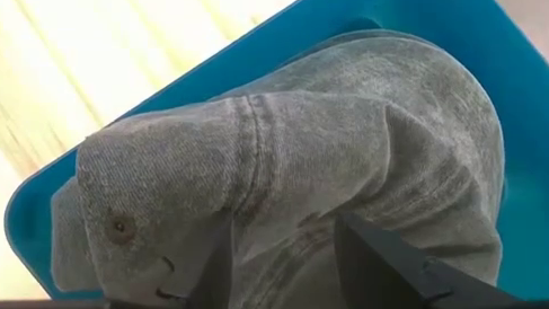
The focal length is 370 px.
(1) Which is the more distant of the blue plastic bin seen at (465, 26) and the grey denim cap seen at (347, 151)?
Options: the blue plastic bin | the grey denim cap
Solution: the blue plastic bin
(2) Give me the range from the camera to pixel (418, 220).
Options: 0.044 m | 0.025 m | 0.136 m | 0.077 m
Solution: 0.136 m
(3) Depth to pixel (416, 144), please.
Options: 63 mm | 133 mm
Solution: 133 mm
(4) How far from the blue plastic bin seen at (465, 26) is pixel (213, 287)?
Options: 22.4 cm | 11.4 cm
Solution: 22.4 cm
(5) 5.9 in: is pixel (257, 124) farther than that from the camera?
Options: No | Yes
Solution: No
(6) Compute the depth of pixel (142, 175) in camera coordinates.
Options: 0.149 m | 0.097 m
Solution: 0.097 m
